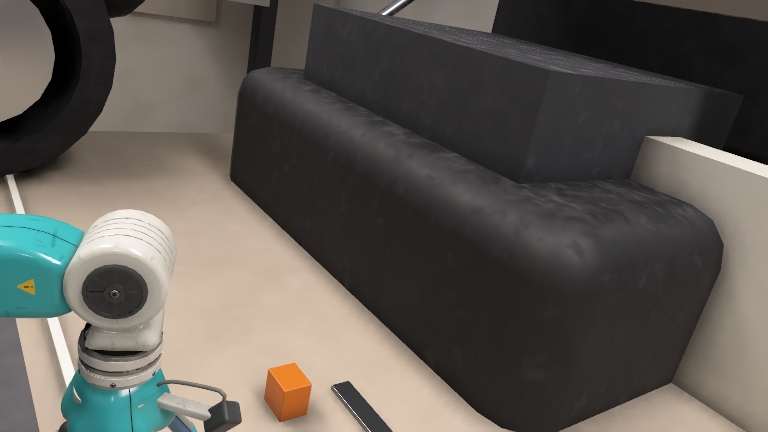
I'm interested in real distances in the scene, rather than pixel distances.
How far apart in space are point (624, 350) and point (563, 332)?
15.9cm

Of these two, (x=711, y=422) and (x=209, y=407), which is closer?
(x=209, y=407)

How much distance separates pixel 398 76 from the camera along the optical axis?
1113mm

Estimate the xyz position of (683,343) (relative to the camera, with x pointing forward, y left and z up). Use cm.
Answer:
(98.7, -49.6, -21.1)

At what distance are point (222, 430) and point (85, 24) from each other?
1058mm

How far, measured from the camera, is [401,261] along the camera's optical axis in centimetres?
97.6

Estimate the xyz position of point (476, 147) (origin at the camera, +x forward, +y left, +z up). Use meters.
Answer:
(0.961, -0.149, 0.110)

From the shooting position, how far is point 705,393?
3.225 feet

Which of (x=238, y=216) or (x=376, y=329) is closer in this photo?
(x=376, y=329)

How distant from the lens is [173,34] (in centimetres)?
435.7

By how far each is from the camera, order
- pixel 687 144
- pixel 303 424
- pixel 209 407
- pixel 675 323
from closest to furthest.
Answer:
pixel 209 407
pixel 303 424
pixel 675 323
pixel 687 144

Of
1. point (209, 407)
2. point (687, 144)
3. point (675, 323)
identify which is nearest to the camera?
point (209, 407)

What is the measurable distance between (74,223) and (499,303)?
2.756ft

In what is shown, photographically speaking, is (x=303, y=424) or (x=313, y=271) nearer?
(x=303, y=424)

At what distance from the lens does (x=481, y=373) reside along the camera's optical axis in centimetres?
84.2

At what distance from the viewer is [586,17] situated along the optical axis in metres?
1.657

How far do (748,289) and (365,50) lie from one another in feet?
2.608

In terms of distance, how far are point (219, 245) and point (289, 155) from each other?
241 millimetres

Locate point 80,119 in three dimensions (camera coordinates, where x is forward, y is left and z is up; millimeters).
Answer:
(1289, 656, 209)

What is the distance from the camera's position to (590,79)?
0.892 meters

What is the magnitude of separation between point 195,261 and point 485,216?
568 millimetres

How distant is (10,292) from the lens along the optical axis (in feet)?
1.281

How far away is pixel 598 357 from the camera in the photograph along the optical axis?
82.6 cm
